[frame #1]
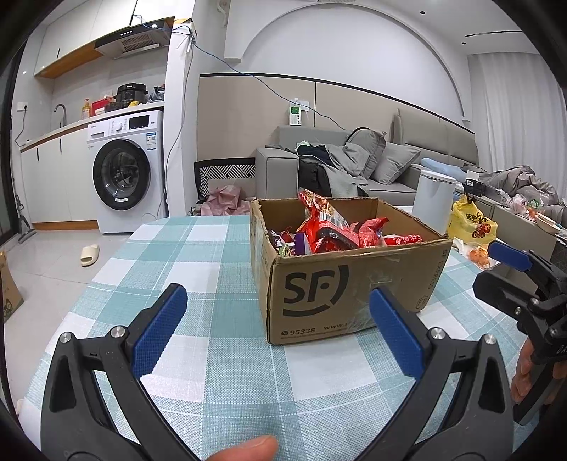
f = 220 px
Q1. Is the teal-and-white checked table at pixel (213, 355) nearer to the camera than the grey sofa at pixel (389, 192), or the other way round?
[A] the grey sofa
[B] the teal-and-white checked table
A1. [B]

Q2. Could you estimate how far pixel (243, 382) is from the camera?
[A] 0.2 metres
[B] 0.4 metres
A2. [A]

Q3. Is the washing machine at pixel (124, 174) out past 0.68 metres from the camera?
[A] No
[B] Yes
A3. [B]

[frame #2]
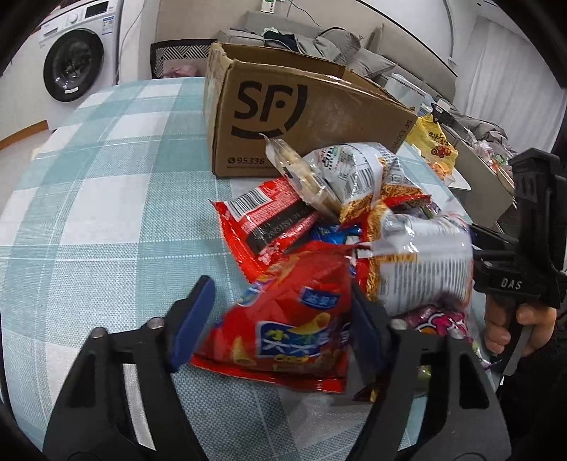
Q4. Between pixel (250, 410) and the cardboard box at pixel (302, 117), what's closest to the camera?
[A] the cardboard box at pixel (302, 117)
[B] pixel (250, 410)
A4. [B]

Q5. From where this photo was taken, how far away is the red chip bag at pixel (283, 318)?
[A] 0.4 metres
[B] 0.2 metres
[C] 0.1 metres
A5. [C]

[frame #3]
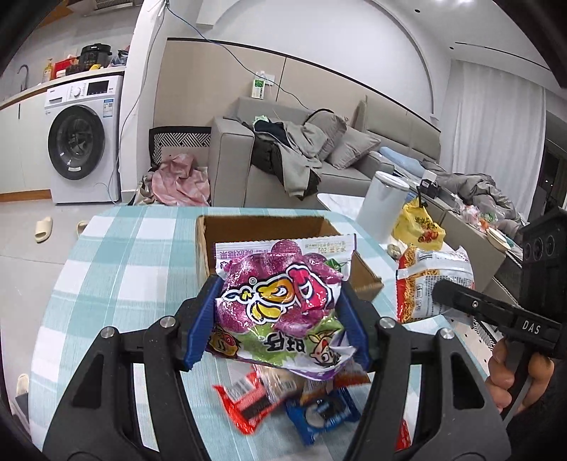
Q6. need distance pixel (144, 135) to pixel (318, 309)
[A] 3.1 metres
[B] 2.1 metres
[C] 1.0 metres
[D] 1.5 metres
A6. [B]

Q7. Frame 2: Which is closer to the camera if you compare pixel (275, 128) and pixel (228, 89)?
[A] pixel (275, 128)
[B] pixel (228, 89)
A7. [B]

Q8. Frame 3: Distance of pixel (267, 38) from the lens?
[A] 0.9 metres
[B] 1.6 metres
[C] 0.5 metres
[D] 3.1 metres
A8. [B]

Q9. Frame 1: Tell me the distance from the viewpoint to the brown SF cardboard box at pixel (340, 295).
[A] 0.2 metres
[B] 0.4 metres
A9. [A]

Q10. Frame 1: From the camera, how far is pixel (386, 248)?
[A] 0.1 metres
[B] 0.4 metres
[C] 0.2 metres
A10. [C]

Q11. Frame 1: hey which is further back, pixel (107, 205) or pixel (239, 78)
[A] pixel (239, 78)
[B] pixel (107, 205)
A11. [A]

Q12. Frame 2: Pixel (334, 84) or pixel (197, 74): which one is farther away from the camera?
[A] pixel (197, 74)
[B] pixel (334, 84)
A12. [A]

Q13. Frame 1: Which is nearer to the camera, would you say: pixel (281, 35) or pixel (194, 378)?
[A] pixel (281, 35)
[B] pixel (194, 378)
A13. [B]

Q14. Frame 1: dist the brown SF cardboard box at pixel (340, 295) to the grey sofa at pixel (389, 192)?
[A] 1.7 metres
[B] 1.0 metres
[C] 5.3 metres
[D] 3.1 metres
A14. [A]

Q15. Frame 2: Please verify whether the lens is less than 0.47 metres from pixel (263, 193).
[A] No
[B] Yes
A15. [B]

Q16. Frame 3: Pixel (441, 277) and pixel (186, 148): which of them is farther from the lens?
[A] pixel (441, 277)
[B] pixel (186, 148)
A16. [B]

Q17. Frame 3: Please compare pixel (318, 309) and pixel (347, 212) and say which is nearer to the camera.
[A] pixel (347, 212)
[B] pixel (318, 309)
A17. [B]

